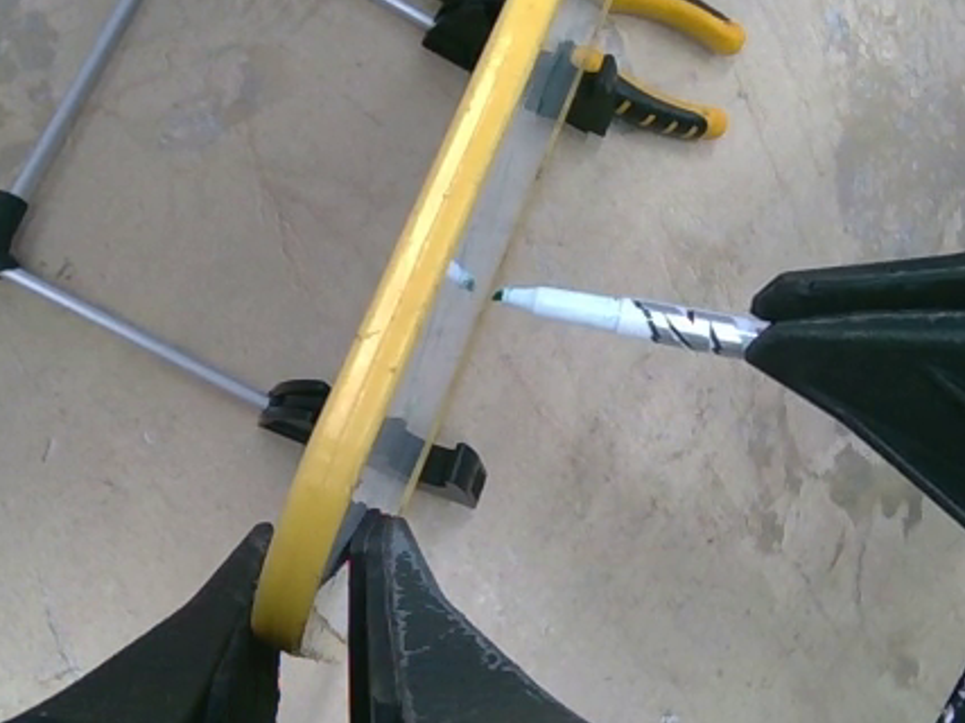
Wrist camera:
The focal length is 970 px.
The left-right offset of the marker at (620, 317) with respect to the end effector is 7 cm right.
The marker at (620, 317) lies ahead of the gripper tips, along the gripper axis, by 9 cm.
